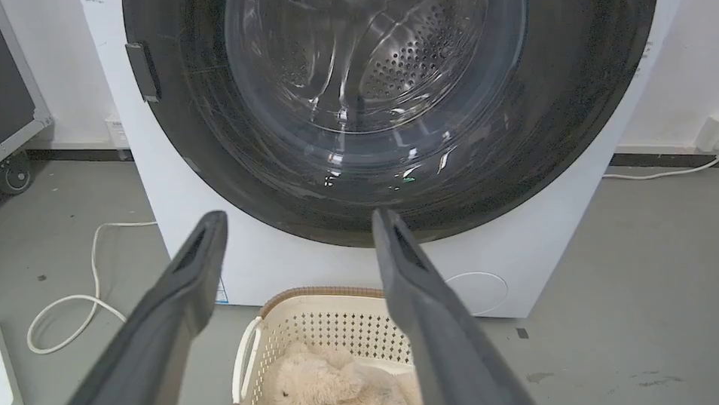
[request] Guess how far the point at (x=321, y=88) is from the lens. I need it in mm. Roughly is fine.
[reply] 449 millimetres.
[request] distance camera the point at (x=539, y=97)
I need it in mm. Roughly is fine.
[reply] 387 millimetres.
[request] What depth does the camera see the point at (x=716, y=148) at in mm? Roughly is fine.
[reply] 1049 millimetres.
